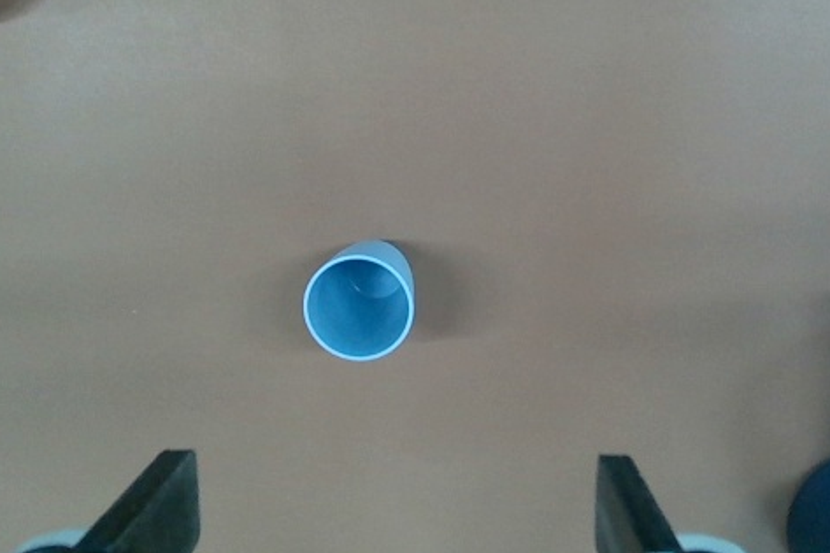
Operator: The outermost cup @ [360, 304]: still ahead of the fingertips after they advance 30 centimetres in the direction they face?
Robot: Yes.
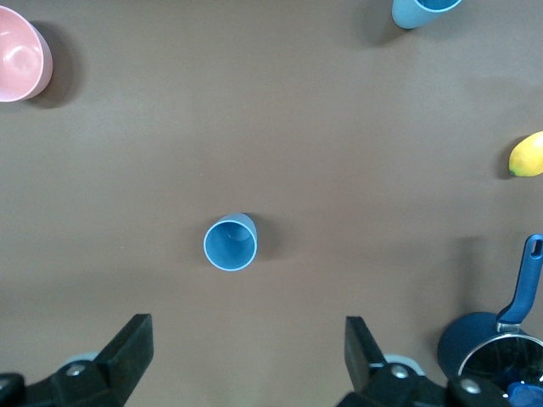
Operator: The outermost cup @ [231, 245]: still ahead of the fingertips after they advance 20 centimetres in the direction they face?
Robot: Yes.
